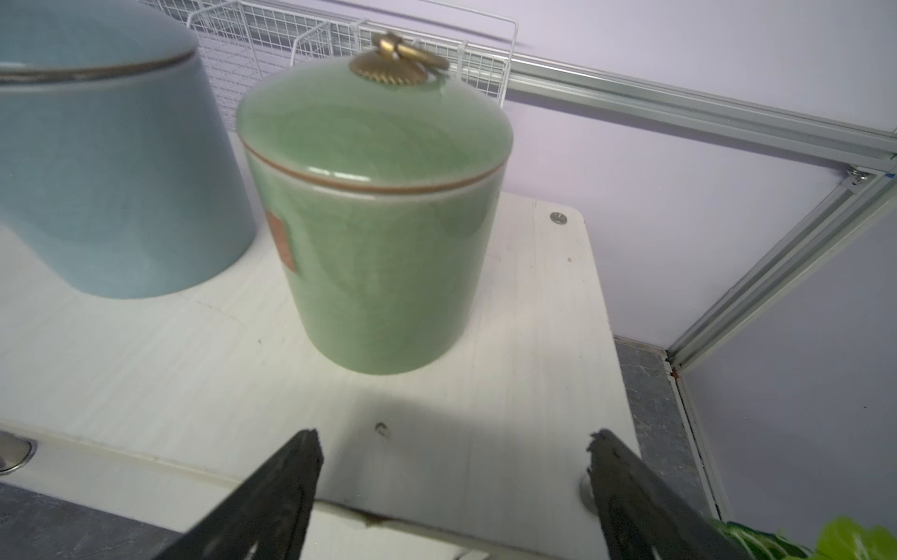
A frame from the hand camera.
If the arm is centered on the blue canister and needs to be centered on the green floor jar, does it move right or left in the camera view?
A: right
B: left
A: right
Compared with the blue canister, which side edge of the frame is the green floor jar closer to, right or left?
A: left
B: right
B: right
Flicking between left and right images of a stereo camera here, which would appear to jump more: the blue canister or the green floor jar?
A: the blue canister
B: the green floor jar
B: the green floor jar
